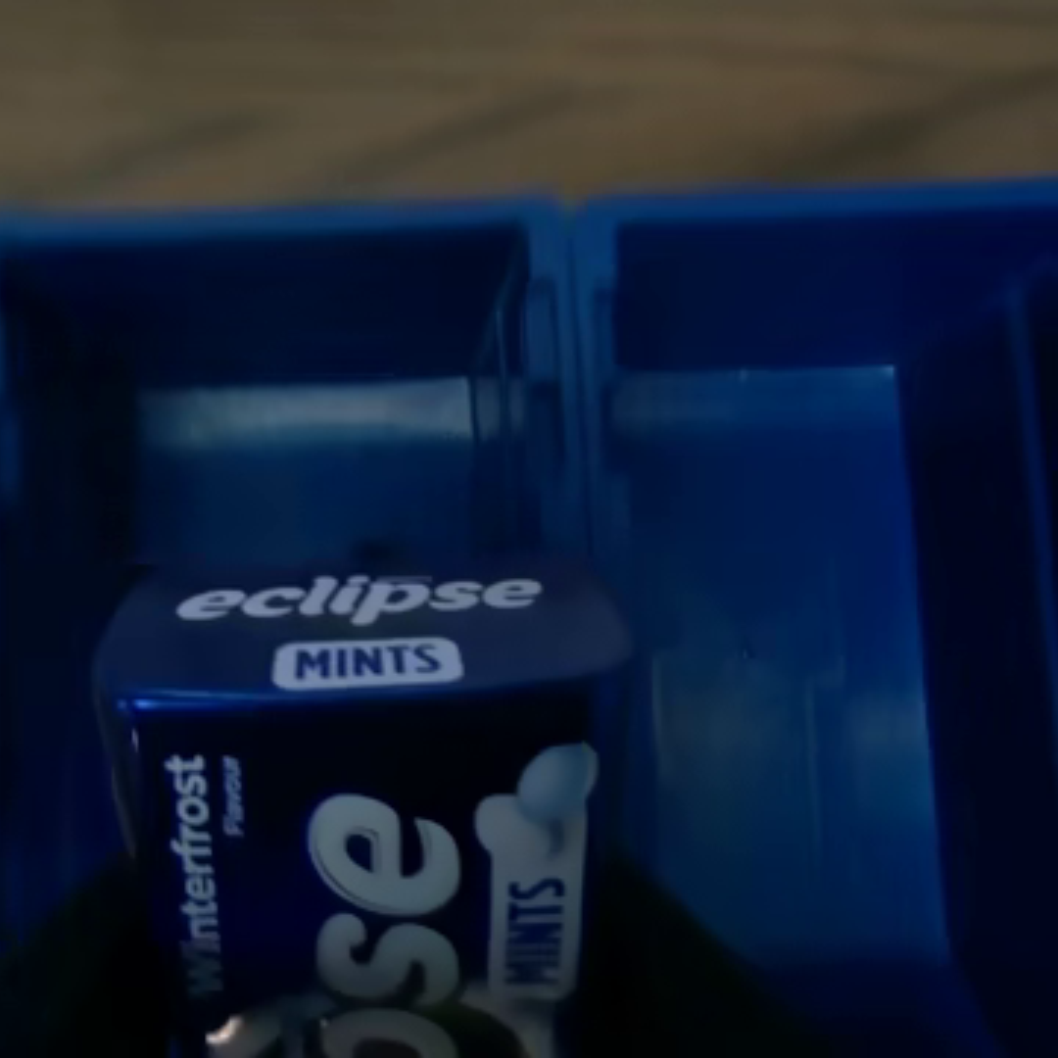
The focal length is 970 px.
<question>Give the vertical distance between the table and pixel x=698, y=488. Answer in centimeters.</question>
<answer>0.0 cm.</answer>
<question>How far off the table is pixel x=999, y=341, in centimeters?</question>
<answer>4.6 cm.</answer>
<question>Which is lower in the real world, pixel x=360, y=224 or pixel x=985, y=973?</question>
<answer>Pixel x=985, y=973.</answer>
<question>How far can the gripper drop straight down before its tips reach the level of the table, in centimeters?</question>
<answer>12.8 cm.</answer>
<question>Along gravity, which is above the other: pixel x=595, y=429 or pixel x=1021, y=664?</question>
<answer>Pixel x=595, y=429.</answer>
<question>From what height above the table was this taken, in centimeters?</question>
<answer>23.1 cm.</answer>
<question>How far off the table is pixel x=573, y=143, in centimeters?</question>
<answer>0.0 cm.</answer>
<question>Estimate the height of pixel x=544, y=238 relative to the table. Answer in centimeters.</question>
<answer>8.2 cm.</answer>
